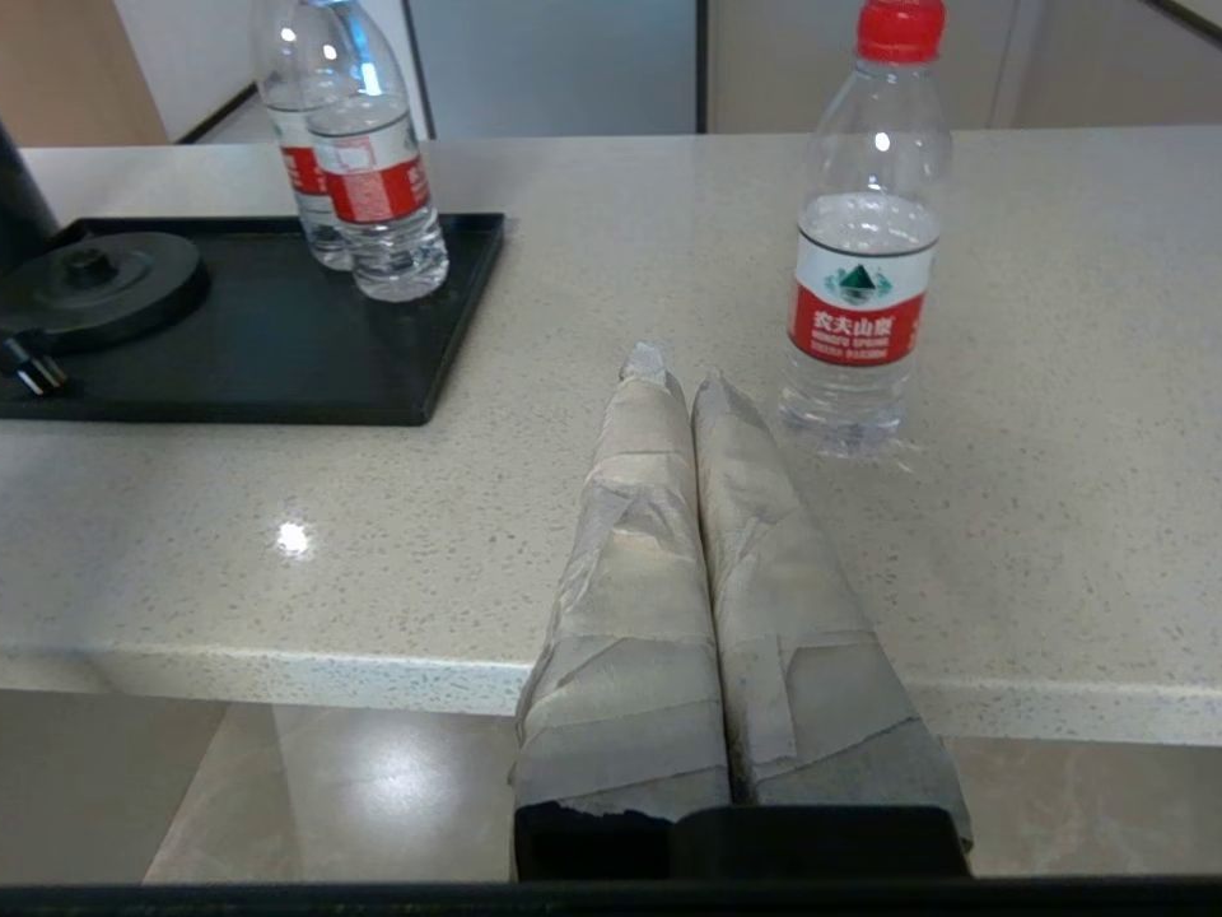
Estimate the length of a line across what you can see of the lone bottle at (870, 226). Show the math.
Real size ≈ 5.8 cm
Opposite edges: (799, 215), (938, 237)
Size in the image = √((938 - 799)² + (237 - 215)²) = 141 px
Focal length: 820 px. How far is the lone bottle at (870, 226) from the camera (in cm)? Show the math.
Depth = focal length × real size / size in the image = 820 × 5.8 / 141 = 33.7 cm
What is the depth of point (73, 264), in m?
0.56
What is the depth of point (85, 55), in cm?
249.2
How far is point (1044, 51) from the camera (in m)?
1.58
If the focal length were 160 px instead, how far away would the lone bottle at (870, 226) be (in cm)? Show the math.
Depth = focal length × real size / size in the image = 160 × 5.8 / 141 = 6.6 cm
